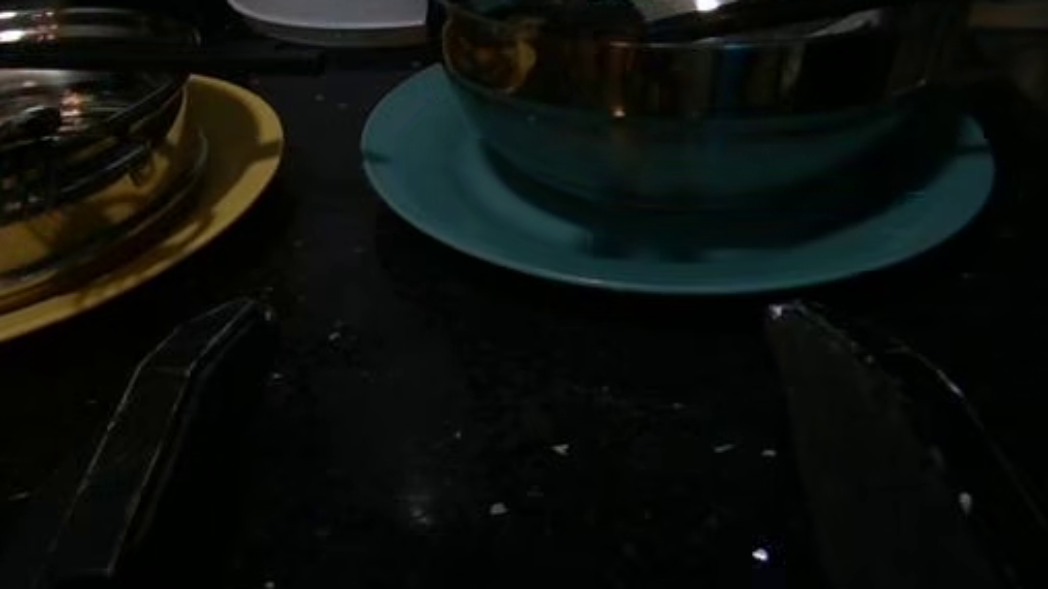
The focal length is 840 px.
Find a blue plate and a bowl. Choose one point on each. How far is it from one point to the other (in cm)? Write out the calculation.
Blue plate: pixel (428, 166), depth ~ 30.9 cm
Bowl: pixel (608, 114), depth ~ 23.3 cm
Gap across the image ~ 5.4 cm
Depth gap = 30.9 - 23.3 = 7.6 cm
Straight-line distance = sqrt(gap across the image**2 + depth gap**2) = sqrt(5.4**2 + 7.6**2) = 9.3 cm
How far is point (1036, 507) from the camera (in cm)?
6.9
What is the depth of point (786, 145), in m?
0.232
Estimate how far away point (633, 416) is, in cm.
20.4
